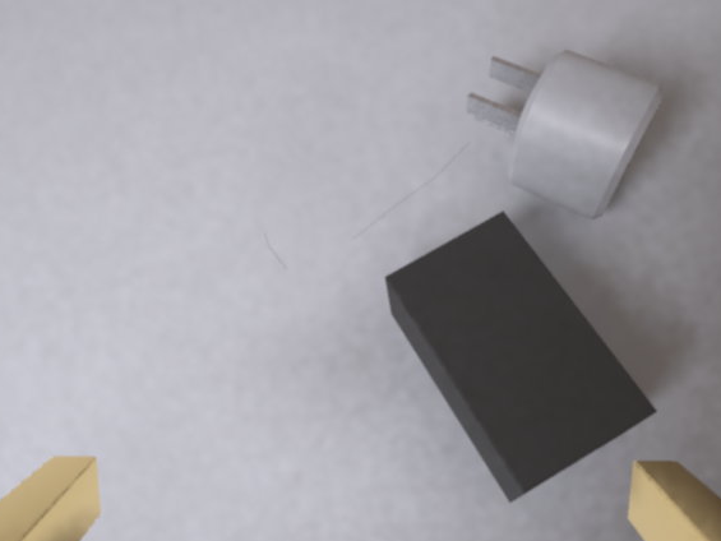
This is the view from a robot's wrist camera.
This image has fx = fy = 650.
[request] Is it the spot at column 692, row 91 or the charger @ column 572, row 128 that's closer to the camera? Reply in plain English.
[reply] Weighing the spot at column 692, row 91 against the charger @ column 572, row 128 for camera distance, the nearer is the charger @ column 572, row 128.
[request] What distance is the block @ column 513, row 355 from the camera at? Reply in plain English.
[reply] From the lens, the block @ column 513, row 355 is about 13.6 centimetres away.
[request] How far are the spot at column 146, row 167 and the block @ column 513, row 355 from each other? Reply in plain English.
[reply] Taking depth into account, the spot at column 146, row 167 and the block @ column 513, row 355 are 12.5 centimetres apart.
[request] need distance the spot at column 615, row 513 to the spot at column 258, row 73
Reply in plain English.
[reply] As the crow flies, the spot at column 615, row 513 to the spot at column 258, row 73 is 16.1 centimetres.
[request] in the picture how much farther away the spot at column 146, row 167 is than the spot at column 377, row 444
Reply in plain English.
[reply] The difference in camera distance, the spot at column 146, row 167 minus the spot at column 377, row 444, is 4.1 centimetres.
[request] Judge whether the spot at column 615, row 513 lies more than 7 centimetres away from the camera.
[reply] yes
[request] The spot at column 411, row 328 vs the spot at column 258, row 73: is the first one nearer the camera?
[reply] yes
